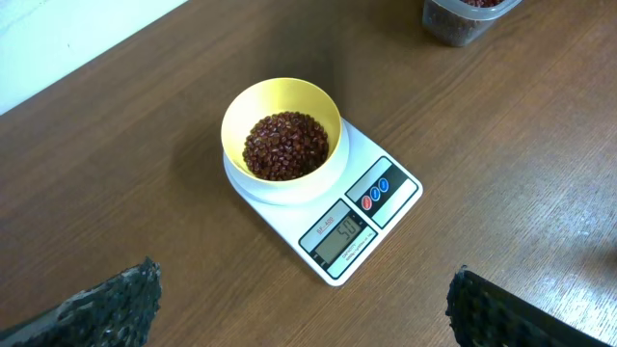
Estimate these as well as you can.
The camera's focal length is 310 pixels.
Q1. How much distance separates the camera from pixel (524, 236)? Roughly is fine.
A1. Looks like 34 cm.

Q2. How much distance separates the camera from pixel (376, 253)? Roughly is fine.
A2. Looks like 34 cm.

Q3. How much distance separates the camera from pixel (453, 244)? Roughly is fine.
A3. Looks like 34 cm.

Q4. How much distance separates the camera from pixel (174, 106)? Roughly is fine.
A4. Looks like 43 cm.

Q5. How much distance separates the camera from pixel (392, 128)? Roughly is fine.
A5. Looks like 40 cm.

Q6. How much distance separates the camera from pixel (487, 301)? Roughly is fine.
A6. Looks like 8 cm.

